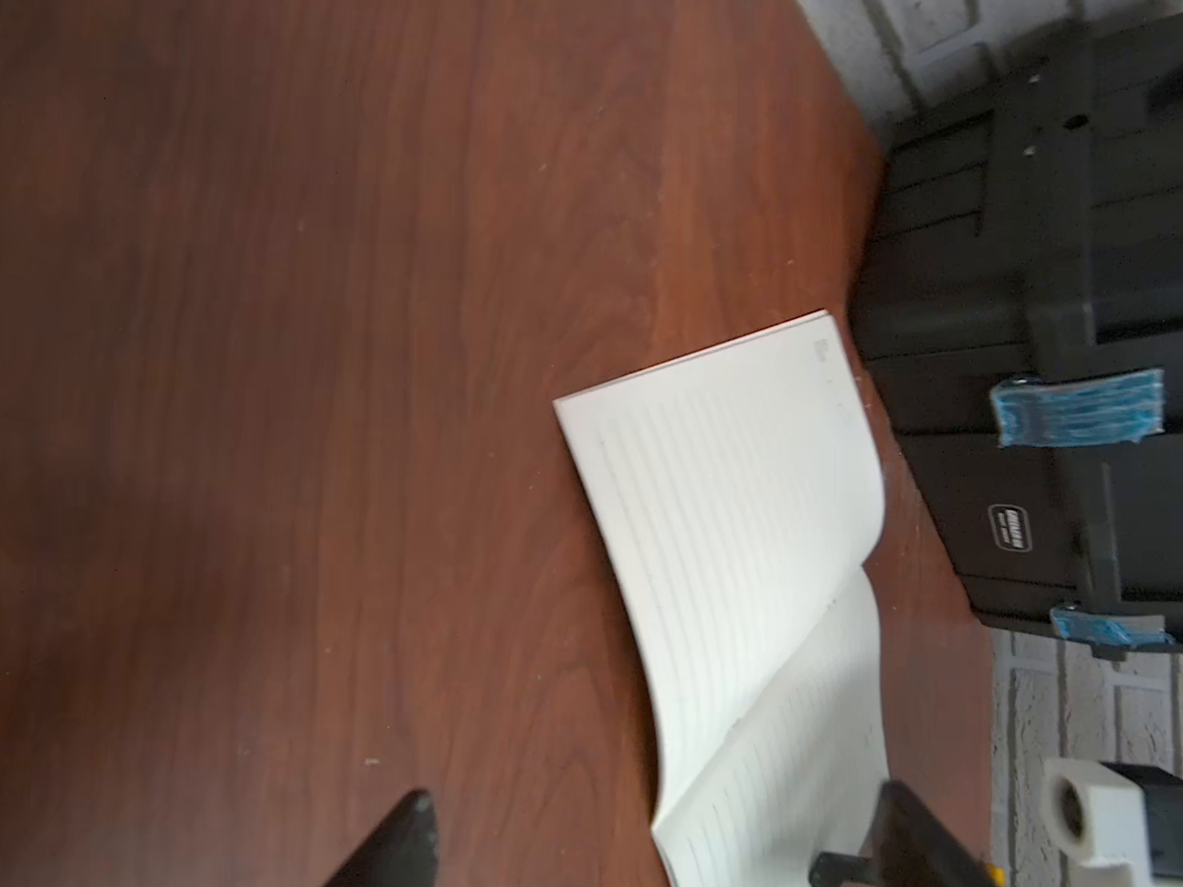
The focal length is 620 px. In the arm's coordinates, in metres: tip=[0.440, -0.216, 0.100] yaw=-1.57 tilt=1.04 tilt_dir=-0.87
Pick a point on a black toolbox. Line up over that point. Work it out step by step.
Black toolbox: at (1127, 320)
Spot straight below the gripper: (403, 722)
Gap right in the image ≈ 0.253 m
Gap up in the image ≈ 0.127 m
Image right, in the arm's axes = (cos(yaw), sin(yaw)) = (cos(-1.57), sin(-1.57)) = (0.001, -1.000)
Image up, in the arm's axes = (-sin(yaw), cos(yaw)) = (1.000, 0.001)
Move = gap right × image right + gap up × image up = 0.253 × (0.001, -1.000) + 0.127 × (1.000, 0.001) = (0.127, -0.253) m
New position = tip + move = (0.440, -0.216) + (0.127, -0.253) = (0.567, -0.469) m
Distance to move = √(0.127² + (-0.253)²) = 0.283 m
Lined up before the move (within 0.02 m)? 0.283 ≥ 0.02, so no
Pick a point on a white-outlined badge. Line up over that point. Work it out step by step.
White-outlined badge: at (1010, 525)
Spot straight below the gripper: (403, 722)
Gap right in the image ≈ 0.403 m
Gap up in the image ≈ 0.046 m
Image right, in the arm's axes = (cos(yaw), sin(yaw)) = (cos(-1.57), sin(-1.57)) = (0.001, -1.000)
Image up, in the arm's axes = (-sin(yaw), cos(yaw)) = (1.000, 0.001)
Move = gap right × image right + gap up × image up = 0.403 × (0.001, -1.000) + 0.046 × (1.000, 0.001) = (0.046, -0.403) m
New position = tip + move = (0.440, -0.216) + (0.046, -0.403) = (0.486, -0.619) m
Distance to move = √(0.046² + (-0.403)²) = 0.406 m
Lined up before the move (within 0.02 m)? 0.406 ≥ 0.02, so no
